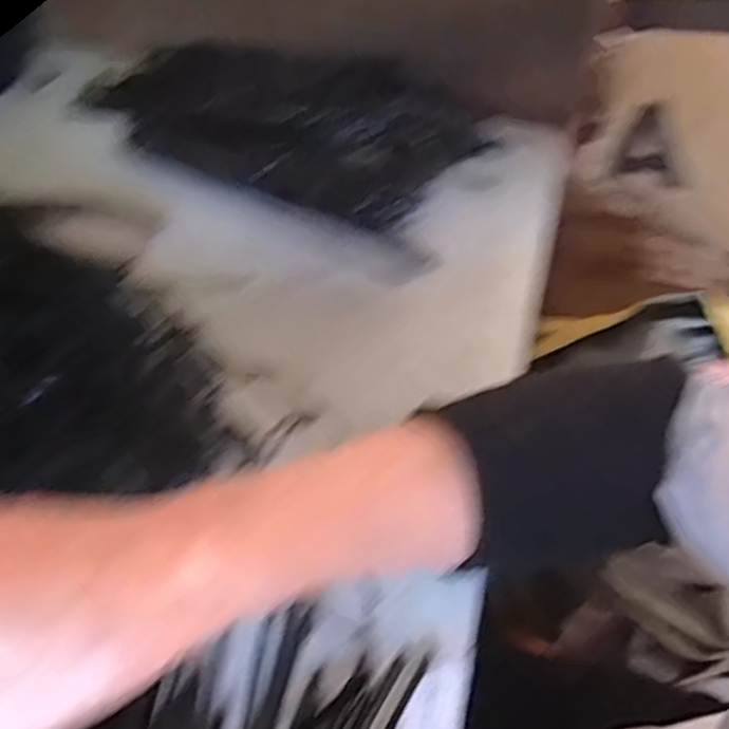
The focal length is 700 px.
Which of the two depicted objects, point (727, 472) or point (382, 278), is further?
point (382, 278)

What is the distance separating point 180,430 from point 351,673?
0.13m

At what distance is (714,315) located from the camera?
60.1 cm

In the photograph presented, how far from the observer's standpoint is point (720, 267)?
82.3 centimetres

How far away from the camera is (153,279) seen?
1.271 feet

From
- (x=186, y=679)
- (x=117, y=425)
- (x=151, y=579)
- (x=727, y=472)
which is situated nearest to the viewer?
(x=151, y=579)

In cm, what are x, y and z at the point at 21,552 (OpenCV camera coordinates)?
(-9.8, 5.4, 19.9)

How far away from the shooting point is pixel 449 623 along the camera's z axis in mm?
282

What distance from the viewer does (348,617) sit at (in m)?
0.28

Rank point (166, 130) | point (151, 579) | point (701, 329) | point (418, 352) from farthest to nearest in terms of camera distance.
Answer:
1. point (701, 329)
2. point (166, 130)
3. point (418, 352)
4. point (151, 579)

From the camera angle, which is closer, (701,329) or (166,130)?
(166,130)

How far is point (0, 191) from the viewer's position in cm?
41.8

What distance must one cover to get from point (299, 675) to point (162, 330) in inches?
7.36

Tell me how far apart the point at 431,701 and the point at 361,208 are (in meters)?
0.27

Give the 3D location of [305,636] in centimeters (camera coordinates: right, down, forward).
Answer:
(-2.4, 11.0, 28.1)

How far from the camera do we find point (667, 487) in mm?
262

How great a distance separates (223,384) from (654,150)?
0.58m

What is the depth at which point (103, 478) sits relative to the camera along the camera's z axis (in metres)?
0.31

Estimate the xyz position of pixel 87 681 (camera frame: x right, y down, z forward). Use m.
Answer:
(-0.078, 0.089, 0.196)

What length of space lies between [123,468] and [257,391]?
7.4cm

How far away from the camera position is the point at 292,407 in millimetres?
342

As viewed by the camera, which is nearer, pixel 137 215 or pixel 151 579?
pixel 151 579

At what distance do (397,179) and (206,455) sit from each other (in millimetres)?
208
